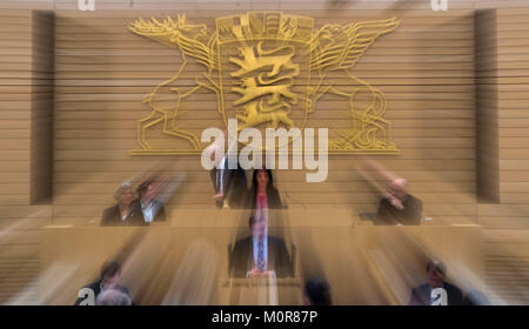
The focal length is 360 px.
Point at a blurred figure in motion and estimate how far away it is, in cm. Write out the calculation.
Location: (226, 178)
Opposite edges: (218, 140), (234, 208)
Apparent size = sqrt((234 - 218)**2 + (208 - 140)**2) = 70 px
Physical size ~ 94.6 cm
Distance = focal length * physical size / apparent size = 360 * 94.6 / 70 = 486.5 cm
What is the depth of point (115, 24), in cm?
484.6
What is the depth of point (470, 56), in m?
4.795
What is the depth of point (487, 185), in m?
4.698
